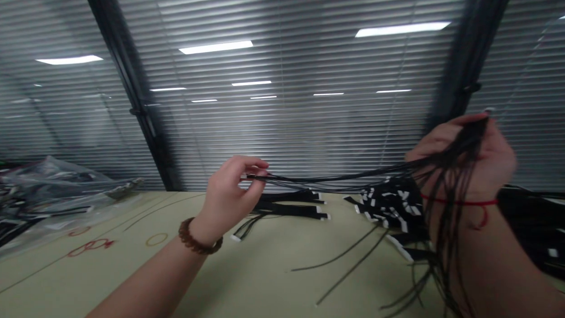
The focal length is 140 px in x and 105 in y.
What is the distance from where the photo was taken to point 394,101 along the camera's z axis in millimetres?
504

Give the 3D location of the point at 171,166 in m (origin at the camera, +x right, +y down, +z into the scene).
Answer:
(-0.491, 0.044, 0.609)

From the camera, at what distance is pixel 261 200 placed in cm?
50.6

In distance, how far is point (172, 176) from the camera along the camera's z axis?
616 mm

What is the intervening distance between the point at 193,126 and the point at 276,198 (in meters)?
0.511

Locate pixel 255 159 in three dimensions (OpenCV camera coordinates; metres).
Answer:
(-0.034, 0.002, 0.178)

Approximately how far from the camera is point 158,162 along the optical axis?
59.0 cm

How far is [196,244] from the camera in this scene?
0.150m

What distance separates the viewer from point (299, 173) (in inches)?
27.73

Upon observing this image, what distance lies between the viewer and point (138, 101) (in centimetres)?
50.1

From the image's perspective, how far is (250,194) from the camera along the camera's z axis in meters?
0.175

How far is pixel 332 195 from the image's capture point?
0.552 metres

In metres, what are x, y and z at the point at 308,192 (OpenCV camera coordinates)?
(0.099, 0.174, 0.563)
